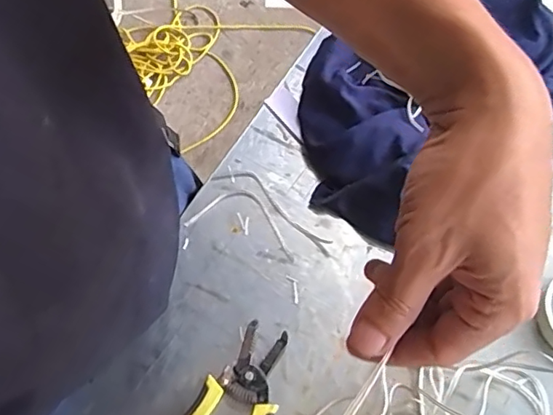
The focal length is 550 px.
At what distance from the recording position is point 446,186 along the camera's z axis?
0.224 meters

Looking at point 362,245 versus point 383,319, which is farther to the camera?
point 362,245

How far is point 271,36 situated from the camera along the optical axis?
1746 mm

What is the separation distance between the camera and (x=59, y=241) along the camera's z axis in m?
0.309

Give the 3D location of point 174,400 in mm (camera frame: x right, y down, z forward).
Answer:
(-92, 174, 504)

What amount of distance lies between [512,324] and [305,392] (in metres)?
0.312

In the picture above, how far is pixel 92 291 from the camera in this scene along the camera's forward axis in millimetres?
352

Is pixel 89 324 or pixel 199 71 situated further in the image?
pixel 199 71

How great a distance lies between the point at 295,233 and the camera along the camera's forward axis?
22.69 inches

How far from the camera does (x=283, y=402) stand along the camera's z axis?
500 mm

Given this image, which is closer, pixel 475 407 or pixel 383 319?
pixel 383 319

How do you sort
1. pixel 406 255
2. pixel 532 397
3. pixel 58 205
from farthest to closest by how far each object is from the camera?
pixel 532 397, pixel 58 205, pixel 406 255

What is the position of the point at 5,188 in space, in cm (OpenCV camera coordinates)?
(-12.5, -0.9, 26.0)

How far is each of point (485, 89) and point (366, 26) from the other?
2.57 inches

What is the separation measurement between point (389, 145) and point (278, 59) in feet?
3.862

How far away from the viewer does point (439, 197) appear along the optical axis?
225 millimetres

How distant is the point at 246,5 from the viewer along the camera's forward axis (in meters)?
1.830

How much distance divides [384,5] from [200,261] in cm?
38.0

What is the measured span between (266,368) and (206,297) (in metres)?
0.092

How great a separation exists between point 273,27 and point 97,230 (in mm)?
1543

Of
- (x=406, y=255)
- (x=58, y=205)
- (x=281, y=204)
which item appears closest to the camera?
(x=406, y=255)

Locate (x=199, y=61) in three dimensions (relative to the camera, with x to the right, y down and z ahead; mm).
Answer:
(-236, -446, 1696)

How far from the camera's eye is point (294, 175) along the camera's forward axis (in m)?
0.611
